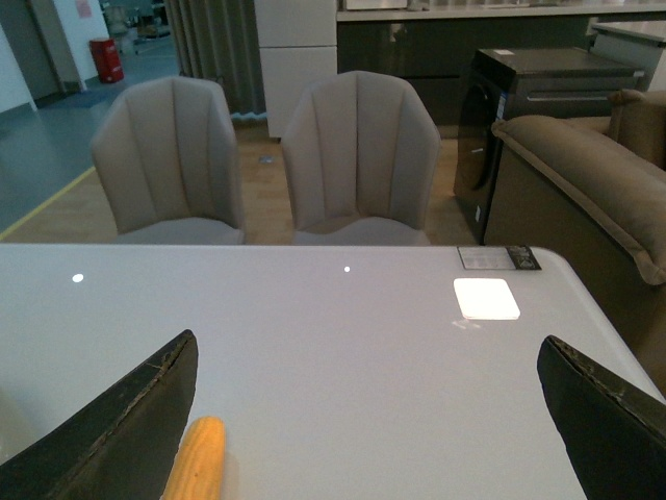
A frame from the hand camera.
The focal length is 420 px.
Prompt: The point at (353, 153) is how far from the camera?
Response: Approximately 120.1 centimetres.

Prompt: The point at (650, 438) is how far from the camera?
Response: Approximately 6.9 centimetres.

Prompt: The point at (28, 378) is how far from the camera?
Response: Approximately 55.6 centimetres.

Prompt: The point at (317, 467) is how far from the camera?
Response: Approximately 43.7 centimetres.

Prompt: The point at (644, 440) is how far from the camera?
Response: Approximately 7.0 centimetres.

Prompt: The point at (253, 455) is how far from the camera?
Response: Approximately 44.4 centimetres.

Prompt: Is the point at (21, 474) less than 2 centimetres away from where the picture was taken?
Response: No.

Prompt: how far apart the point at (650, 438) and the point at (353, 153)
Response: Looks like 117.7 centimetres.

